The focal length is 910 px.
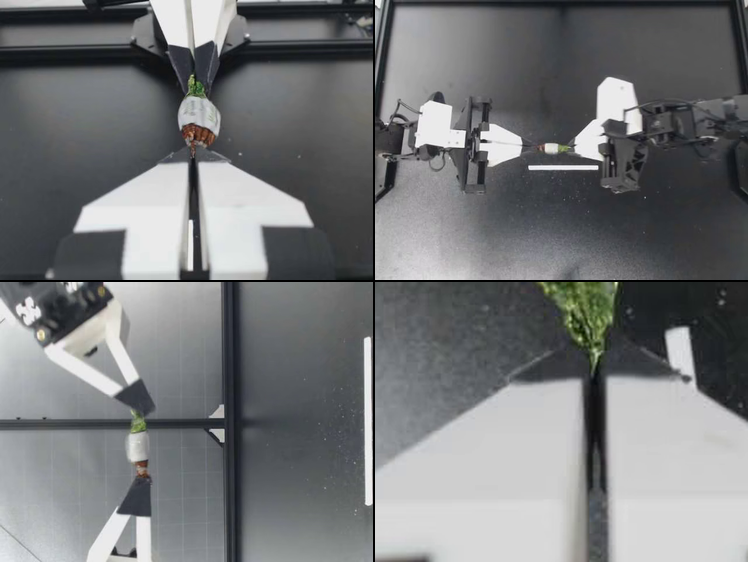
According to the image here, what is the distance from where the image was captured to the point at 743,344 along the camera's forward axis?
354mm

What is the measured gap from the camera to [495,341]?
1.217 feet

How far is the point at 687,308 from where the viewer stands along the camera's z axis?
0.363 m

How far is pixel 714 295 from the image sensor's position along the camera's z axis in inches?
14.29

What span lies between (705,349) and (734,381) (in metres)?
0.017

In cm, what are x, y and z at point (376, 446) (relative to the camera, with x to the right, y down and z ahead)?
(-7.3, 1.0, 36.5)

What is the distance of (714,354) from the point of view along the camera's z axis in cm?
35.5

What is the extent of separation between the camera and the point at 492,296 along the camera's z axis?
1.240 feet

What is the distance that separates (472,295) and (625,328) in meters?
0.066

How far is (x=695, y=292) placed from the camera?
1.197ft

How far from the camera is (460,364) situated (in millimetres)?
370

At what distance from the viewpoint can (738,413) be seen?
1.130ft

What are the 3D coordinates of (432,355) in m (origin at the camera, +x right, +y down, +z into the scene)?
(-0.053, -0.027, 0.374)

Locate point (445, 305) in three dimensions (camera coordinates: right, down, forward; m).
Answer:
(-0.048, -0.049, 0.380)
